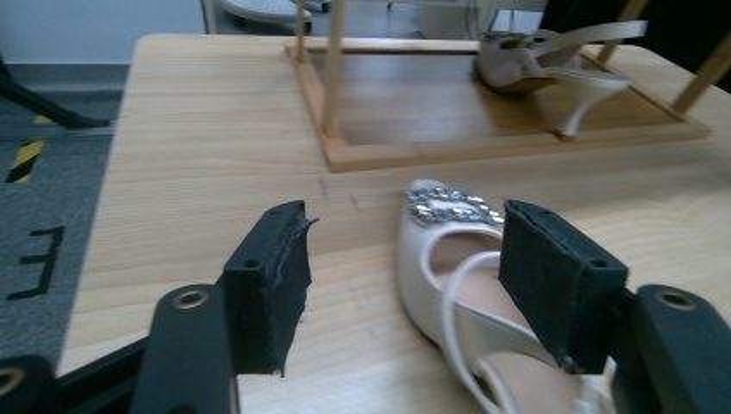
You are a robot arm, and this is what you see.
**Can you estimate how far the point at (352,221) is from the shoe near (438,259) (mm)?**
~68 millimeters

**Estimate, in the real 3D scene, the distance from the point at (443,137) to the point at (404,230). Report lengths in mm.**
That's roughly 156 millimeters.

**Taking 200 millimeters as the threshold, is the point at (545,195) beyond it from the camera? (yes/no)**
yes

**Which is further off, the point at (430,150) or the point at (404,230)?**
the point at (430,150)

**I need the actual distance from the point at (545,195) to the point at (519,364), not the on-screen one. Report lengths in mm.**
I get 206 millimeters.

